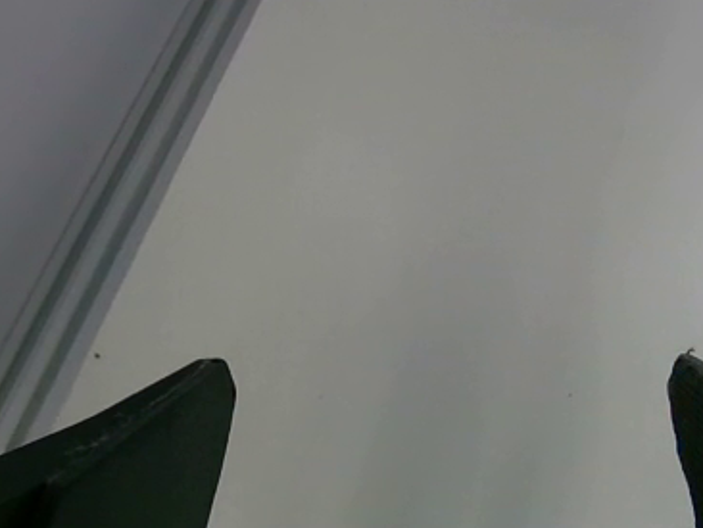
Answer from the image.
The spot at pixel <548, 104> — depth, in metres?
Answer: Around 0.489 metres.
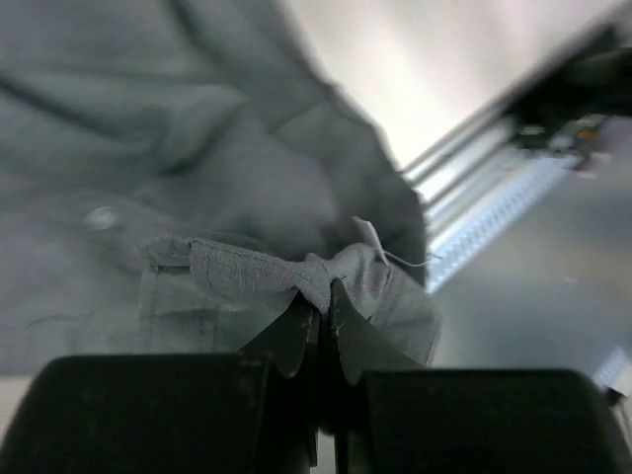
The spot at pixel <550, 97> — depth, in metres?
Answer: Around 0.430 metres.
